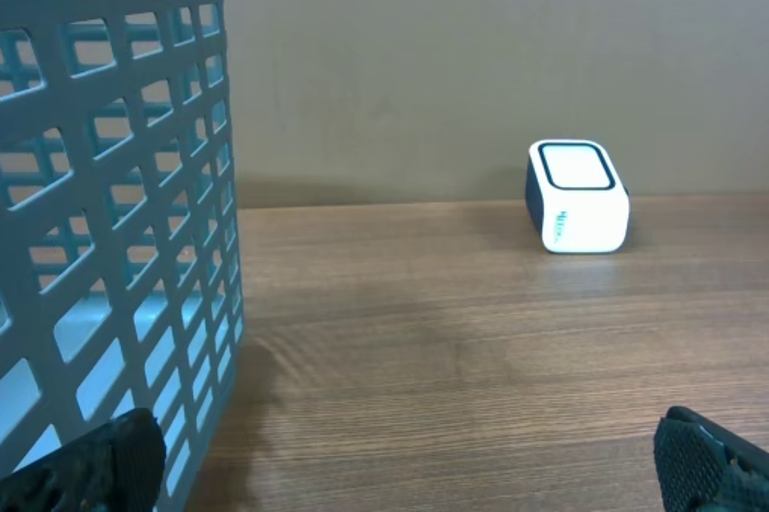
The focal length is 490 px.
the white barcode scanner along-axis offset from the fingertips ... 0.402 m
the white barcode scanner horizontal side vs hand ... right
